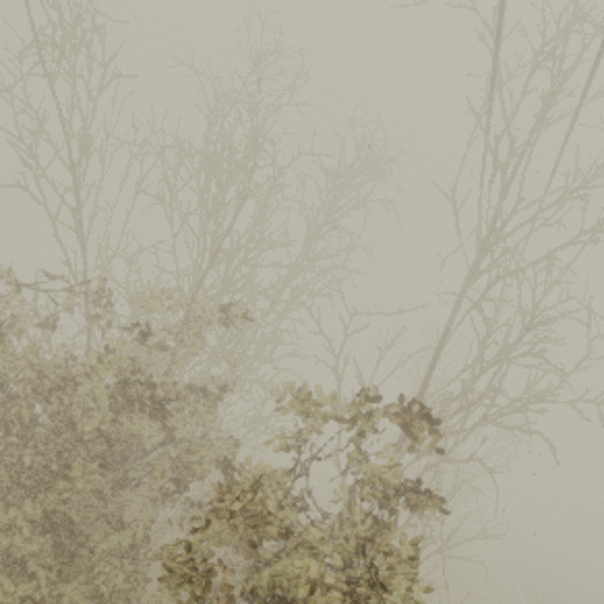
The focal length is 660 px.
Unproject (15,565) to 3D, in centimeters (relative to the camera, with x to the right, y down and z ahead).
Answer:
(-379, 362, 906)

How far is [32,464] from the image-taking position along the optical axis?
27.6 ft

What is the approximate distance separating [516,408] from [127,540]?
6.20 meters

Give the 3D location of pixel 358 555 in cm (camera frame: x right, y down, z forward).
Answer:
(45, 195, 482)

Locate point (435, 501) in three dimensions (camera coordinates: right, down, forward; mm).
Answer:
(1268, 1884, 5877)

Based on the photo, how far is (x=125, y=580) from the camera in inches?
339

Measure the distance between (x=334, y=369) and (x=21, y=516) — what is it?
17.8 feet

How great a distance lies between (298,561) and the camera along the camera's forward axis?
4.35 m

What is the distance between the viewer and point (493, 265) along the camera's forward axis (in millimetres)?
11338

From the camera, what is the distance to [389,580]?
15.5ft

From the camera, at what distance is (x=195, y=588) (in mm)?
4916

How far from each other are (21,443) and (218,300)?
5909 millimetres

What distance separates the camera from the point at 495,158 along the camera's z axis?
11072mm

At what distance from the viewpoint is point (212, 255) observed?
40.9ft
